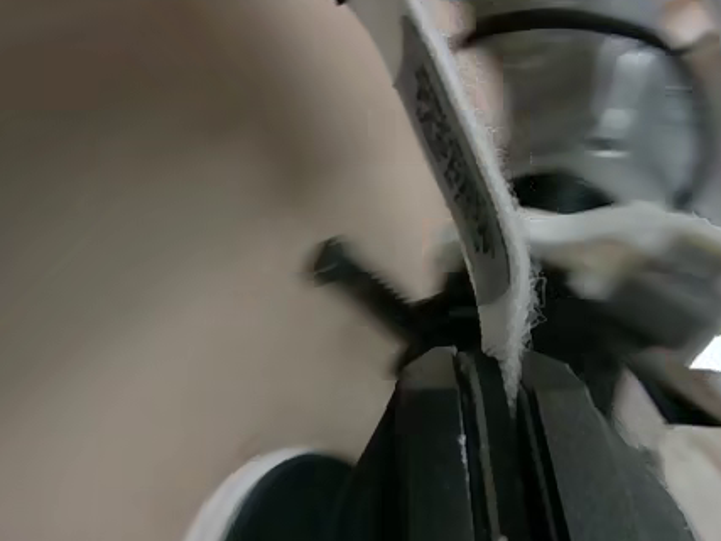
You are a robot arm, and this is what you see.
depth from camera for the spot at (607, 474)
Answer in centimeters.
6.2 cm.

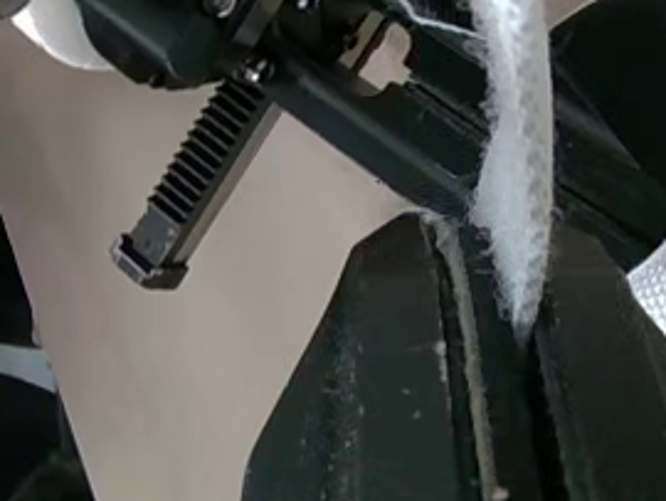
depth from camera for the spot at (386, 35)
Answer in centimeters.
15.9 cm.

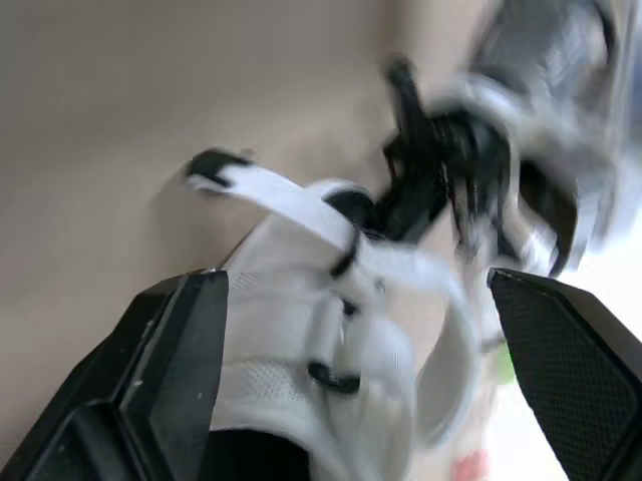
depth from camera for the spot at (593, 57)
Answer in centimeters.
19.3 cm.

